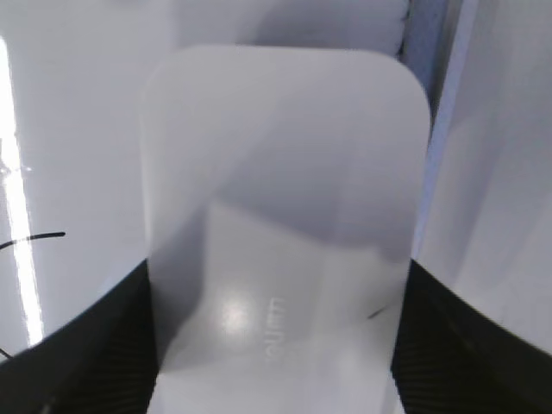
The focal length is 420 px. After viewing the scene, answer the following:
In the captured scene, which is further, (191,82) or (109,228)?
(109,228)

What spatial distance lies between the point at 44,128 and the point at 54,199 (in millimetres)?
25

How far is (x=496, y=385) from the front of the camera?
66mm

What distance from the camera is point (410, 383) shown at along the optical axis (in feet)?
0.318

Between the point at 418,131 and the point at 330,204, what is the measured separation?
0.079ft

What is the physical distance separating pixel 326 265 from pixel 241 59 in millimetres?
49

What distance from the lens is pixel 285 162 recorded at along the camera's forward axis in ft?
0.298

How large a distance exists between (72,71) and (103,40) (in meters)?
0.014

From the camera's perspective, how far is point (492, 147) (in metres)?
0.139

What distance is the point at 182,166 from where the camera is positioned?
9.1 cm

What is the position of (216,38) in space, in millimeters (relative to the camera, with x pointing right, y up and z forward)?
(-18, 45, 124)

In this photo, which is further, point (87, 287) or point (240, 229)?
point (87, 287)

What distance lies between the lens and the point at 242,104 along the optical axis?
0.287 feet

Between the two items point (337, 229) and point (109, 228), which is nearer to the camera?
point (337, 229)

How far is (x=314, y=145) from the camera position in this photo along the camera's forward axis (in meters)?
0.090

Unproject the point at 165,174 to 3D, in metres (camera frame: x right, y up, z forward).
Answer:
(-0.025, 0.004, 0.092)

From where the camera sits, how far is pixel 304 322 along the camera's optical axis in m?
0.102

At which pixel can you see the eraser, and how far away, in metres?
(285, 216), 0.094 metres
